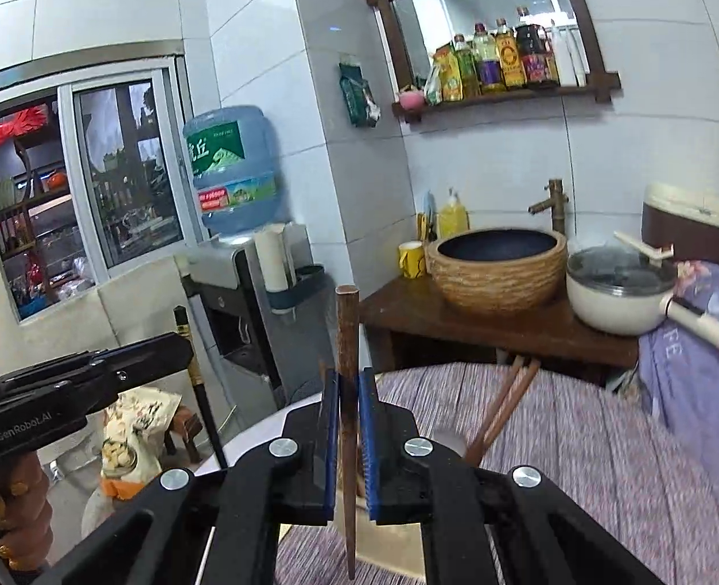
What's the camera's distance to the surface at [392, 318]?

94.7 cm, roughly.

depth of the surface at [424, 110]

Close to 102.8 cm.

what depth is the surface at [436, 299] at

I'd estimate 98.4 cm.

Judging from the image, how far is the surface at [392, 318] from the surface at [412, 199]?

I'd say 53.6 cm.

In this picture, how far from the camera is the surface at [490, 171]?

105.3 cm.

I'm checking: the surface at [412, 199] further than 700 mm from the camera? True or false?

true

